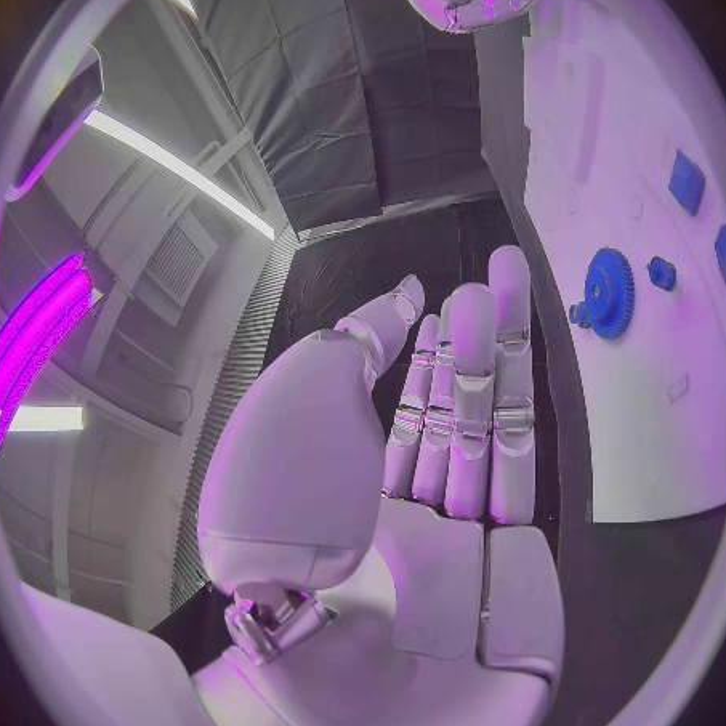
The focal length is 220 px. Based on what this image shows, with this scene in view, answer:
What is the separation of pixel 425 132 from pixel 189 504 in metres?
2.080

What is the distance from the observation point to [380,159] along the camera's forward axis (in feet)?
2.853

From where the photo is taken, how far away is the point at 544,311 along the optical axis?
0.224 meters

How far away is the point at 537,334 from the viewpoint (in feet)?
1.934

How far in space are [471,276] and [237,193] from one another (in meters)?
2.633

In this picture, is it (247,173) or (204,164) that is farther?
(247,173)

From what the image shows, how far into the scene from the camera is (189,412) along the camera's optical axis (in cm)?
125.5

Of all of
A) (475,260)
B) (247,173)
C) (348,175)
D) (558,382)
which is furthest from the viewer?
(247,173)

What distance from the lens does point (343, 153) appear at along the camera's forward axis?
0.878m

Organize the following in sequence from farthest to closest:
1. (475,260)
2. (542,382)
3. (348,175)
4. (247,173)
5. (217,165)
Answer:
(247,173) → (217,165) → (348,175) → (475,260) → (542,382)

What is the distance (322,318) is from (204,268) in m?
1.403

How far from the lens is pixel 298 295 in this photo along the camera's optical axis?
1.231m

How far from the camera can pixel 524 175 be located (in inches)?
8.76

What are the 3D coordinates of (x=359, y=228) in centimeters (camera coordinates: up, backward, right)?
(64.1, -120.0, -2.2)

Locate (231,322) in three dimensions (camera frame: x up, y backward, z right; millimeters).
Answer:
(259, -1532, -1039)

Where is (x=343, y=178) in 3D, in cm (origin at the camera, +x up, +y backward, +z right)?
(78.7, -100.4, -10.7)

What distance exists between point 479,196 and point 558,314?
3.131ft

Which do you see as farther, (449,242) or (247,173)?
(247,173)

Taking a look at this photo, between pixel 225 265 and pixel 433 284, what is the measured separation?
1.833 m

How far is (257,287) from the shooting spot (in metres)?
1.583

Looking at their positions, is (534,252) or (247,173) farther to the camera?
(247,173)

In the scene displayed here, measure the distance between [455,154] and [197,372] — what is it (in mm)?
1908

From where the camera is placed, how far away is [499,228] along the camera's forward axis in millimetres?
749
